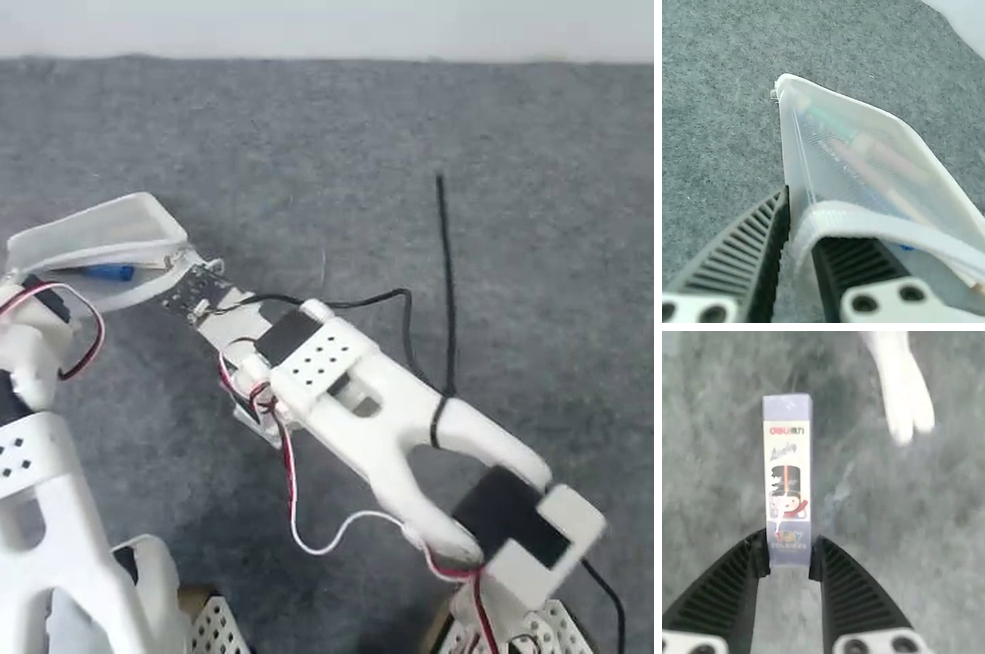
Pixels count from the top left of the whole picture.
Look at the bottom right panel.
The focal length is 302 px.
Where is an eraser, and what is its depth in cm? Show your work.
Position in the image: (786, 493)
Edge pixels: (787, 394), (787, 566)
Size in pixels = 566 - 394 = 172 px
Real size ≈ 6.8 cm
Depth = focal length * real size / size in pixels = 302 * 6.8 / 172 = 11.9 cm
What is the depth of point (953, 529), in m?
0.151
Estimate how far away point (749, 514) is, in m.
0.148
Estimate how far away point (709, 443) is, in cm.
13.6
